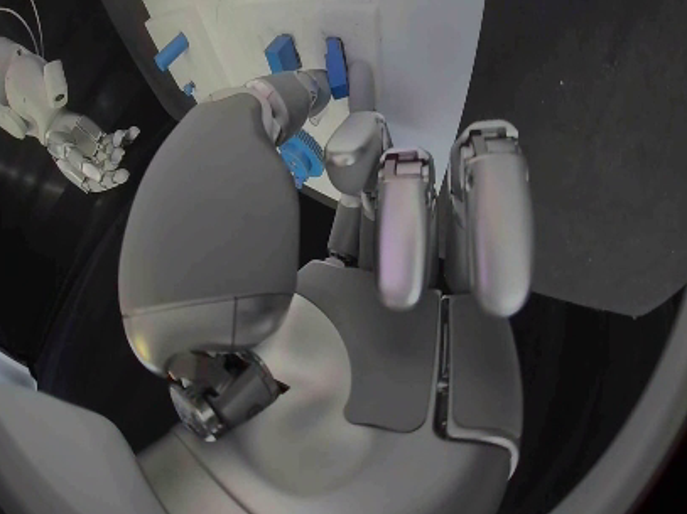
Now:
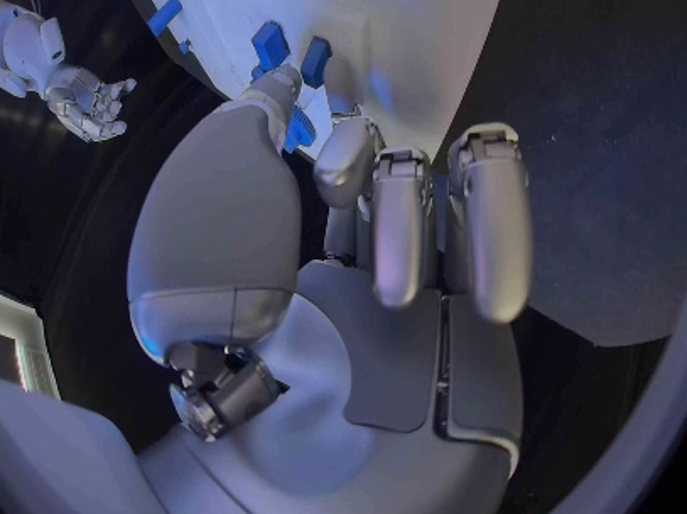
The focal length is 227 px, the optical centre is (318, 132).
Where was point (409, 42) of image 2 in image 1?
[417, 23]
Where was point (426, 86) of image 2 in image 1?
[437, 65]
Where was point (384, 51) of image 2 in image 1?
[394, 39]
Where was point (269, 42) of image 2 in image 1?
[281, 51]
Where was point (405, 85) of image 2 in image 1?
[418, 70]
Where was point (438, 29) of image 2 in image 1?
[442, 1]
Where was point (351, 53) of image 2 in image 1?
[364, 45]
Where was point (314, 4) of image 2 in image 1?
[327, 5]
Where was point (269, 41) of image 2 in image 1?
[281, 50]
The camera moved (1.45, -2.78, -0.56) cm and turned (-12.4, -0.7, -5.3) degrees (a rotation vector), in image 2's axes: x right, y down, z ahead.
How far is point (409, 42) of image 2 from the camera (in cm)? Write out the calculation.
Match in image 1: (417, 23)
Lens distortion: too large to triangulate
Estimated depth: about 9.9 cm
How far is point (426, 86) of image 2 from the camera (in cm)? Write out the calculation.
Match in image 1: (437, 65)
Lens distortion: too large to triangulate
Estimated depth: about 11.0 cm
